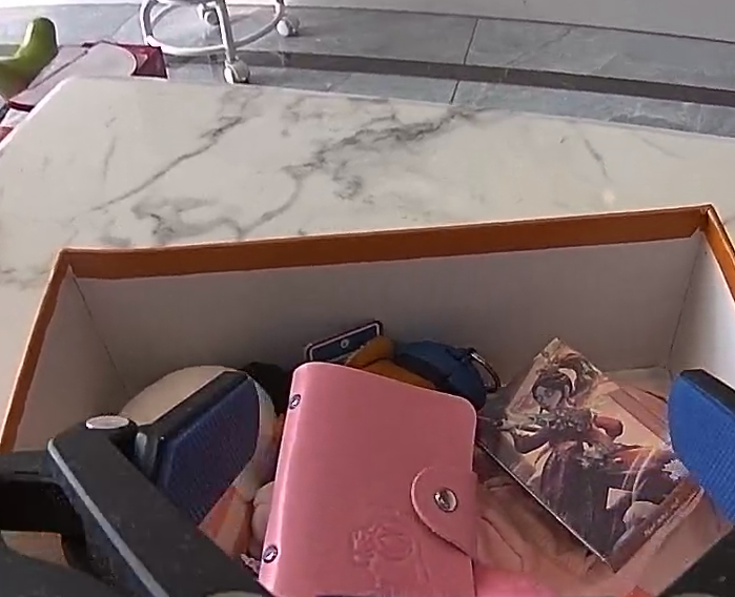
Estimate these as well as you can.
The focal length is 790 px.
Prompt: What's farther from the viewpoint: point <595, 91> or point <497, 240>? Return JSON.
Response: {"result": "point <595, 91>"}

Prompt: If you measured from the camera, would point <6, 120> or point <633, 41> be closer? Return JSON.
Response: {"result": "point <6, 120>"}

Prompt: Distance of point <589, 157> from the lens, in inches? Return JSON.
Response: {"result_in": 21.2}

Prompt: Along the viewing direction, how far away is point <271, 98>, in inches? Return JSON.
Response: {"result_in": 24.4}

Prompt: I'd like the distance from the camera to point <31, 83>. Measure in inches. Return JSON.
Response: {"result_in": 34.3}

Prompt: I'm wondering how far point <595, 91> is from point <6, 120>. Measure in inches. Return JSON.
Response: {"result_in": 38.8}

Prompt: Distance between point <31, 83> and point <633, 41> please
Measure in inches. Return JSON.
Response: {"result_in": 44.3}

